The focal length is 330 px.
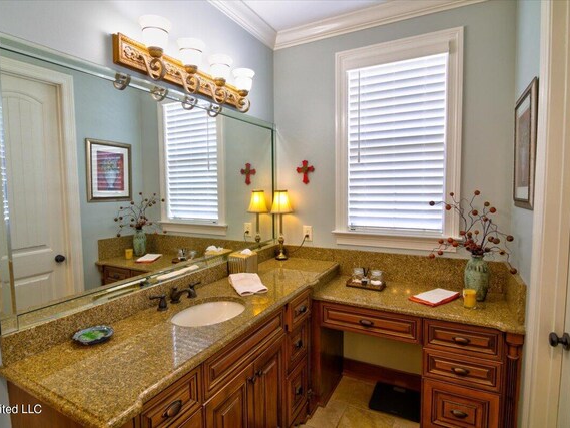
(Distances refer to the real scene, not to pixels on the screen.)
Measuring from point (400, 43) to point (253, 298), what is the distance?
1957mm

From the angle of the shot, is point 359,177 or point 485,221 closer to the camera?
point 485,221

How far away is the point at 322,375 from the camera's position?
225cm

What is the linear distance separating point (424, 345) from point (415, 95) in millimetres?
1604

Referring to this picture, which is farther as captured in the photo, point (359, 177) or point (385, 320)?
point (359, 177)

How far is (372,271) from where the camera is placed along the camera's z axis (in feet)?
7.83

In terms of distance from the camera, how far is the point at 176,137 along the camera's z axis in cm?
186

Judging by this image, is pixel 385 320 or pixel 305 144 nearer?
pixel 385 320

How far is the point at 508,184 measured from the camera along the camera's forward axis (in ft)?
6.76

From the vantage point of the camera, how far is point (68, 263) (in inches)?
52.0

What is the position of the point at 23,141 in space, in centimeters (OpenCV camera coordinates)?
(-93, -26, 113)

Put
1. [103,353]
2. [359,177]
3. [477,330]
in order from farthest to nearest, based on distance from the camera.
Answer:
[359,177] > [477,330] > [103,353]

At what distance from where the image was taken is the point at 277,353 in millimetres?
1775

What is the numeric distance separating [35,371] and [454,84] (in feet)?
8.49

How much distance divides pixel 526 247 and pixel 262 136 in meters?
1.86

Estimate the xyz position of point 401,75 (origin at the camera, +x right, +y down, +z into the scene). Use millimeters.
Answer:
(804, -959, 2297)

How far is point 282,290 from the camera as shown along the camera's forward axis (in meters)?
1.91

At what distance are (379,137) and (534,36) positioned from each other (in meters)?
1.00

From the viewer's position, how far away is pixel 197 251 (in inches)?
79.5

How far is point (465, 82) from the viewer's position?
2.13 meters

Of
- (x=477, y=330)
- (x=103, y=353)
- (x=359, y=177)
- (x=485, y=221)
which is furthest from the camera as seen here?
(x=359, y=177)

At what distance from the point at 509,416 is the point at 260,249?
1789mm

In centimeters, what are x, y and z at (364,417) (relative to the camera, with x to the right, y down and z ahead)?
(52, 134, 218)
